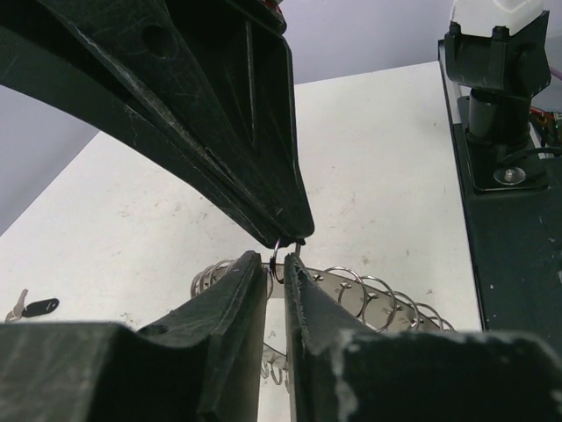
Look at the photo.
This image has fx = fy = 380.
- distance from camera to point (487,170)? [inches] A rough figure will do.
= 16
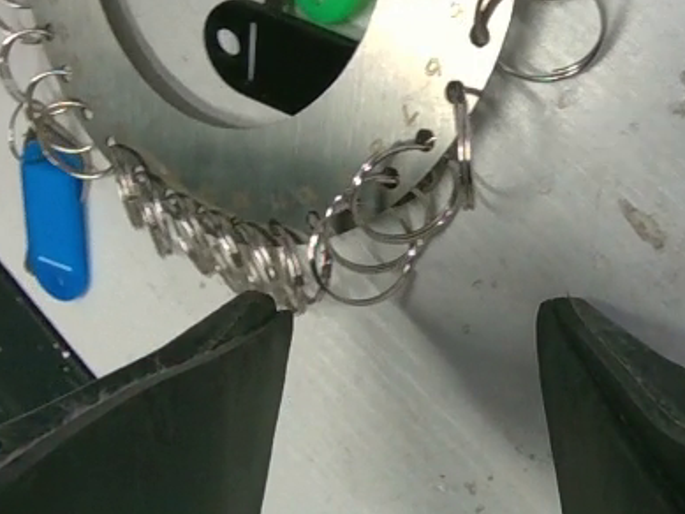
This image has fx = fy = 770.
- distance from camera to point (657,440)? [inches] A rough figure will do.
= 3
